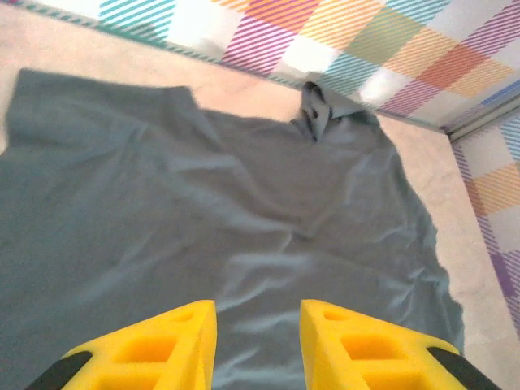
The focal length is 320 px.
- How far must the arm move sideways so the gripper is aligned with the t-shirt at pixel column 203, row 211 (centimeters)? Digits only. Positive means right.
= -6.2
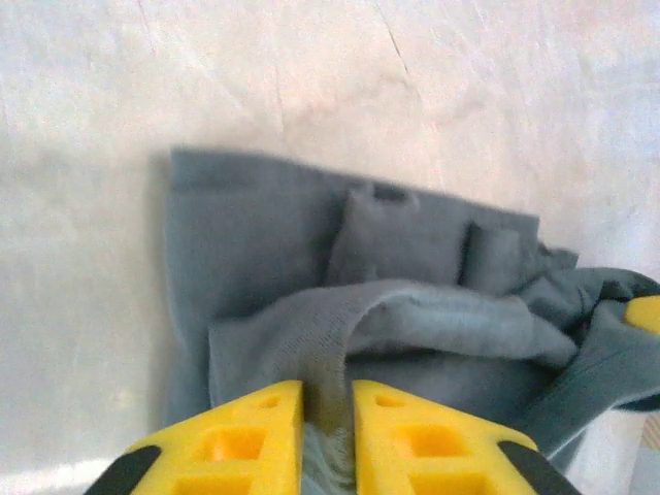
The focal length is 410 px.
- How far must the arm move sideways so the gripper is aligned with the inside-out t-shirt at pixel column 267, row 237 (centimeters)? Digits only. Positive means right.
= -1.9
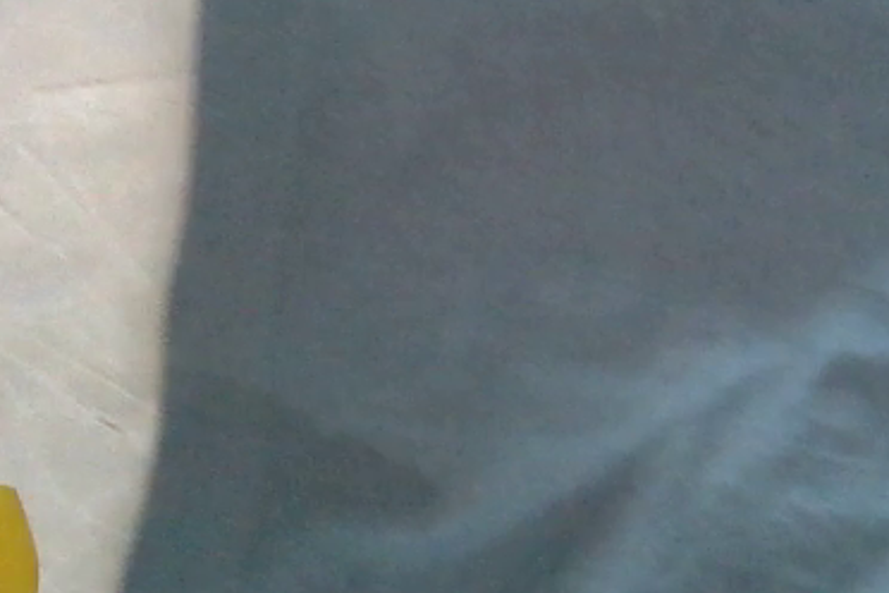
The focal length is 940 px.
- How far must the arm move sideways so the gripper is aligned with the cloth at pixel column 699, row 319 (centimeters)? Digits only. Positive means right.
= 4.4
